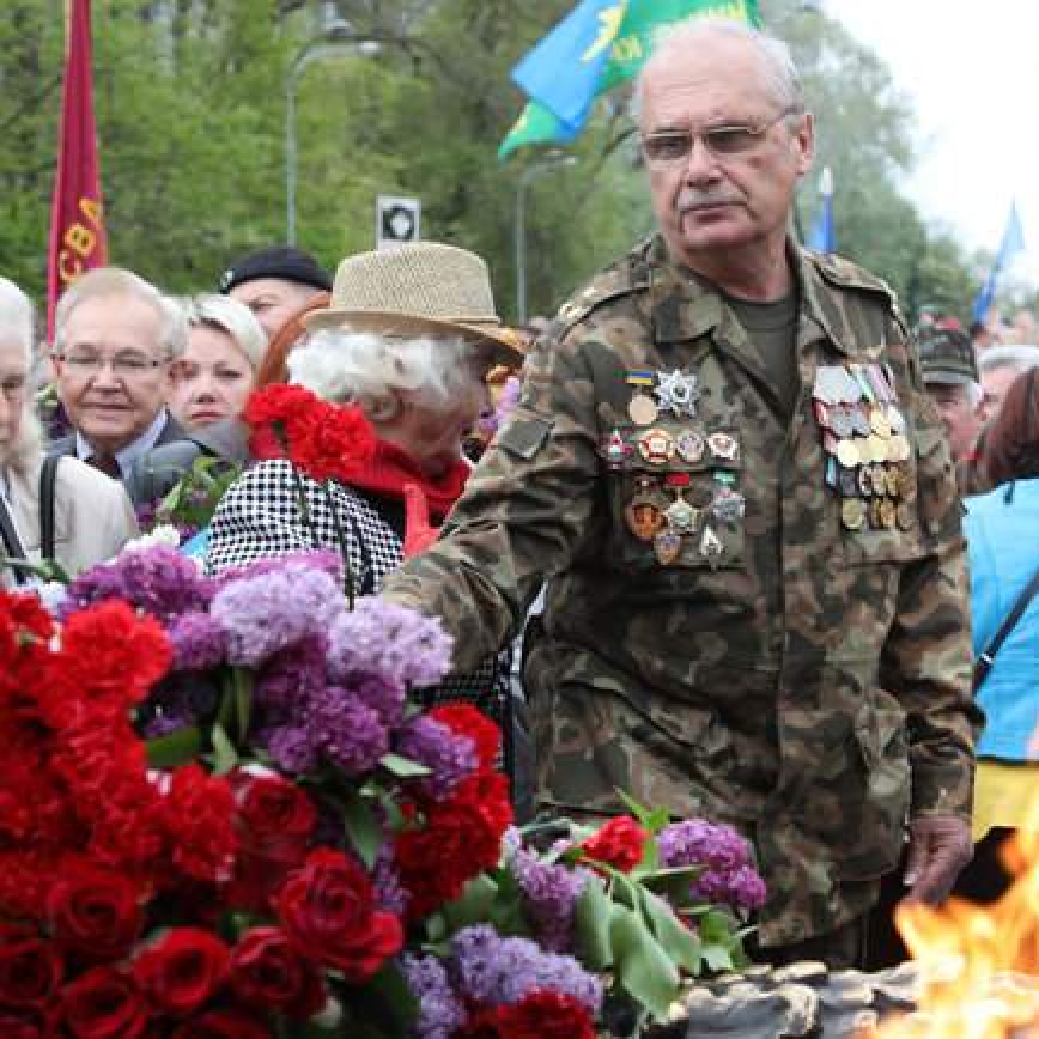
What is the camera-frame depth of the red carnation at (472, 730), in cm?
289.3
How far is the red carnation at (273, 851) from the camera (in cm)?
260.7
